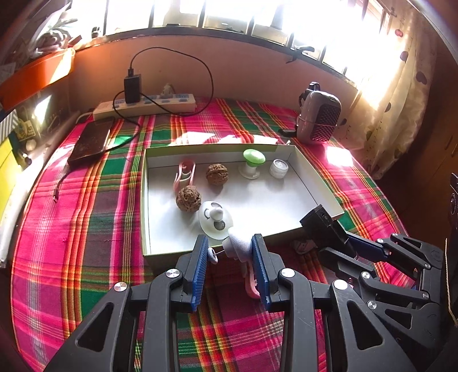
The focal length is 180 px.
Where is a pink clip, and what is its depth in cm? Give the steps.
Position in the image: (185, 176)
Edges: (175, 175), (193, 178)
Apparent size = √((193 - 175)² + (178 - 175)²) = 18 px
Actual size ≈ 2.3 cm
Distance from the camera = focal length × actual size / apparent size = 180 × 2.3 / 18 = 23.0 cm
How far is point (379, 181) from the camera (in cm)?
65.7
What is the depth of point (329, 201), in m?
0.226
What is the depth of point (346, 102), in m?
0.566
